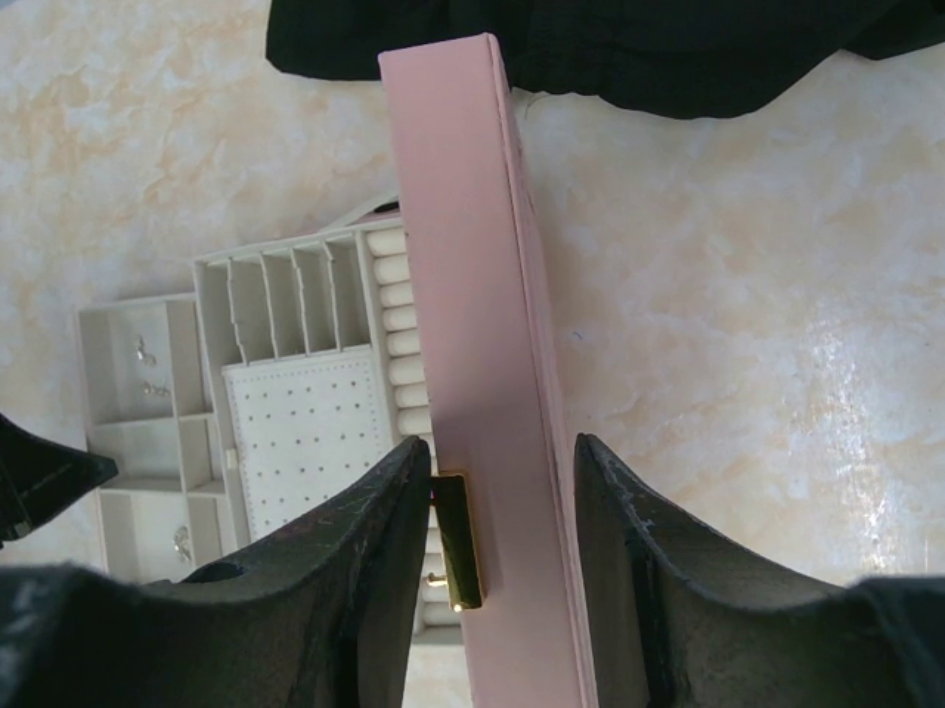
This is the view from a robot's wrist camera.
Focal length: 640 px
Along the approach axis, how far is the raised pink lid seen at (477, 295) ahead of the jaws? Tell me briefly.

2.2 centimeters forward.

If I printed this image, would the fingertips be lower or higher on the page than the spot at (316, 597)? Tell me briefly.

The fingertips are higher in the image.

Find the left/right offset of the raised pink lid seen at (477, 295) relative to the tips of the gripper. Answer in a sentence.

It comes to 0.5 centimeters left.

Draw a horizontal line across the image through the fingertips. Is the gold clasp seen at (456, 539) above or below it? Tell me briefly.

The gold clasp seen at (456, 539) appears below the fingertips in the image.

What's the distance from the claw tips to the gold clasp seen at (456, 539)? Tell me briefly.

Something like 2.4 centimeters.

